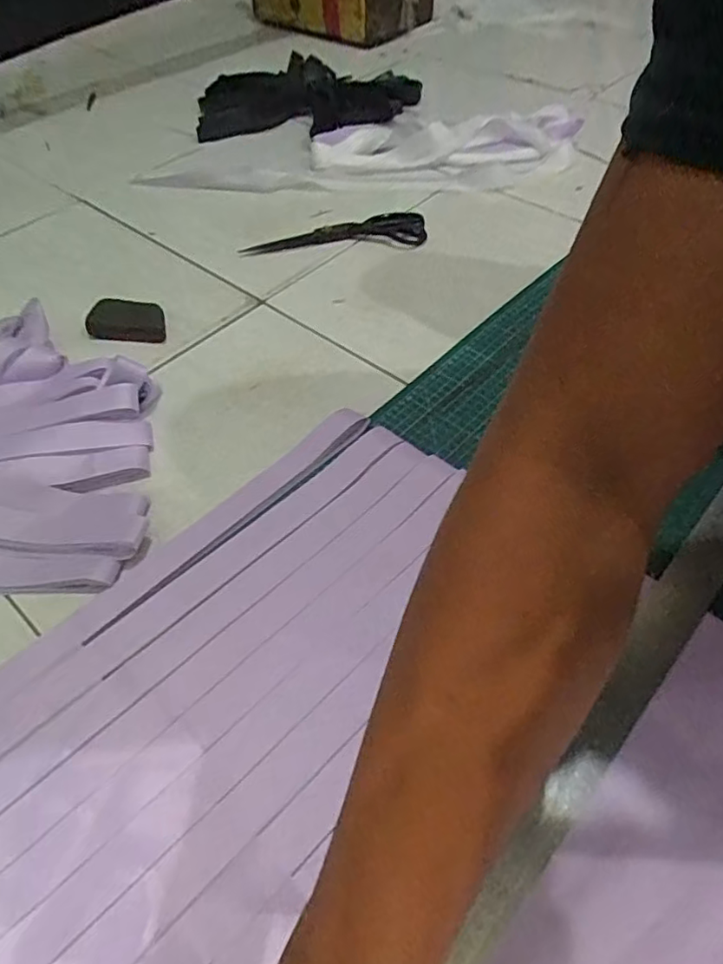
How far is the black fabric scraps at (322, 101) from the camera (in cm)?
102.6
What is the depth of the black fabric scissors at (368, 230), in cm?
78.1
